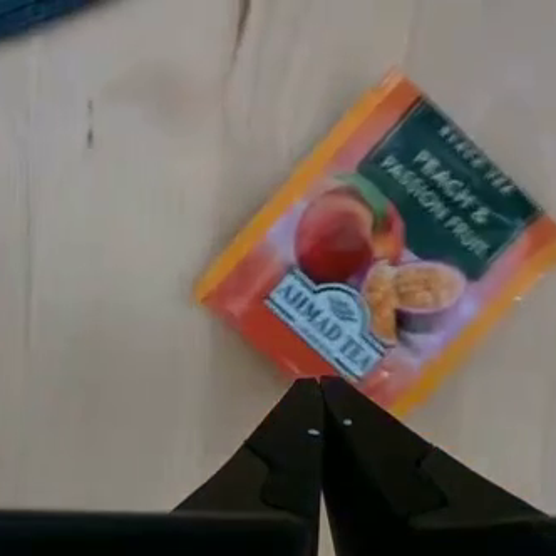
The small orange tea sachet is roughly three inches across.
